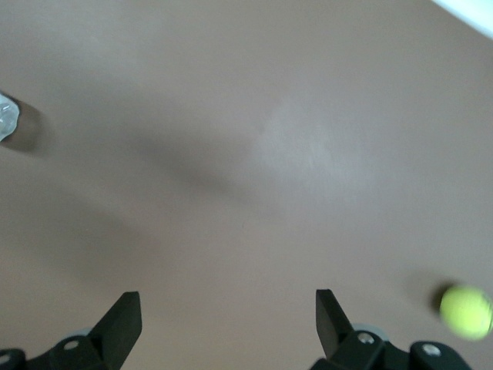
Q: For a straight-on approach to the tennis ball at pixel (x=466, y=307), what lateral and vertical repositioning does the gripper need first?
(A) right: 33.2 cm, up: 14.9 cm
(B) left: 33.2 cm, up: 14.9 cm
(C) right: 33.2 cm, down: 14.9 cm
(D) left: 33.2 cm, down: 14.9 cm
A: C
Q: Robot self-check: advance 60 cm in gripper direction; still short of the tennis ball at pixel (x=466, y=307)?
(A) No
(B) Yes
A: A
